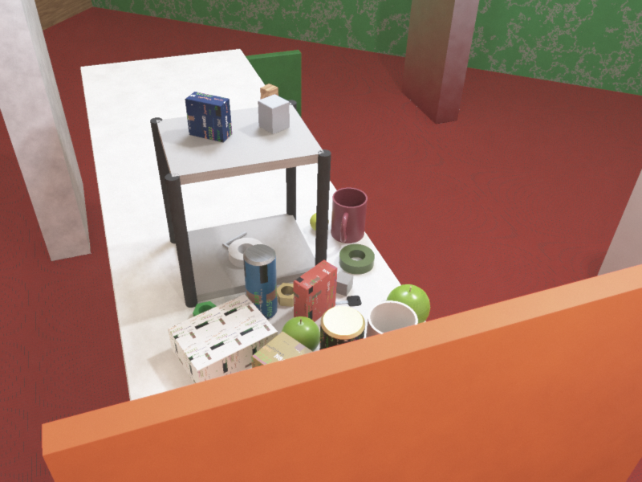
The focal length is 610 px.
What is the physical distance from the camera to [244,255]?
98.1cm

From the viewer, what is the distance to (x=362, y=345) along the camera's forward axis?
37.9 cm

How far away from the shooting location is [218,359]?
2.996 feet

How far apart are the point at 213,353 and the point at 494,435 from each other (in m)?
0.531

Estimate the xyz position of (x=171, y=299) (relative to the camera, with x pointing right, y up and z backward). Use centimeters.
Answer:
(-26.8, -10.4, -108.6)

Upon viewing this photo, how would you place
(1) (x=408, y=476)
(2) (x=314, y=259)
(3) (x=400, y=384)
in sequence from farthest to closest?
(2) (x=314, y=259)
(1) (x=408, y=476)
(3) (x=400, y=384)

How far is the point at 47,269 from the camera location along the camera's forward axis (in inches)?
94.28

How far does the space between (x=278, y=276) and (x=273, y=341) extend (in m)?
0.219

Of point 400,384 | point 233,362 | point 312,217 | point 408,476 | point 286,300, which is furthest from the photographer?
point 312,217

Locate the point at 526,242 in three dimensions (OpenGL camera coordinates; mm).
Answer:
(886, -5, -2607)

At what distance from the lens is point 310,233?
1.244 meters

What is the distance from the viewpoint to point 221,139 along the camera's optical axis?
0.990 meters

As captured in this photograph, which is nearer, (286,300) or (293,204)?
(286,300)

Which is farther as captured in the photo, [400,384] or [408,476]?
[408,476]

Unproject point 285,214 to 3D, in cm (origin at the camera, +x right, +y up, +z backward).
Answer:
(-7.5, 5.6, -126.5)

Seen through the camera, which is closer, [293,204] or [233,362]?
[233,362]

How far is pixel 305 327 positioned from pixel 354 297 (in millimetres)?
163

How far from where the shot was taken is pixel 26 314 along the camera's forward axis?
2.203 meters

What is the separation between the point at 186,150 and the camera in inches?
38.25

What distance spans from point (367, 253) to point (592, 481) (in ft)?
2.010

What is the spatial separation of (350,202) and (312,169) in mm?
233

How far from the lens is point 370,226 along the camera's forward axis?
8.753 feet

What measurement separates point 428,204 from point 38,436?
1.837m
